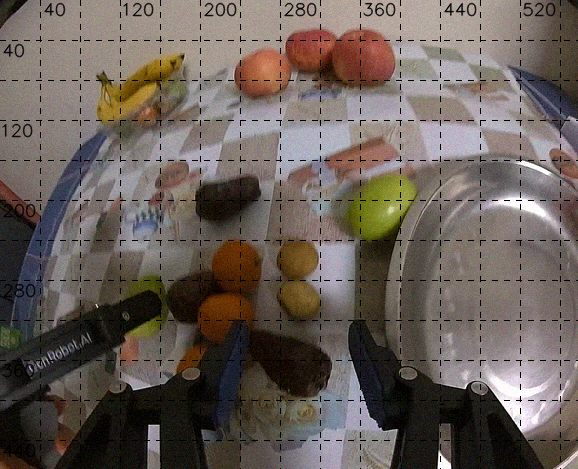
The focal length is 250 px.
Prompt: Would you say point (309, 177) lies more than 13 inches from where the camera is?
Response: no

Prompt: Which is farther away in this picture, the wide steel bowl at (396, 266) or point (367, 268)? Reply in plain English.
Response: Point (367, 268), I'd say.

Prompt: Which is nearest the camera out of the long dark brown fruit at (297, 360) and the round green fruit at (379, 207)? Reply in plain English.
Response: The long dark brown fruit is closest.

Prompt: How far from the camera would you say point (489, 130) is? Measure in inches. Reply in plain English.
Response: Estimated at 6.8 inches.

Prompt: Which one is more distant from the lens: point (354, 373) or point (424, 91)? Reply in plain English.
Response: The farther one is point (424, 91).

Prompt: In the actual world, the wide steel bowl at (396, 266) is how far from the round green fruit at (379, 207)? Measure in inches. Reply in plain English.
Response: About 1.5 inches, straight-line.

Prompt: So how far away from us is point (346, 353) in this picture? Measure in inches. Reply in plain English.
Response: I'd estimate 5.4 inches.

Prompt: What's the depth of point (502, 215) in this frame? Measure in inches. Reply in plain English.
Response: 5.6 inches, roughly.

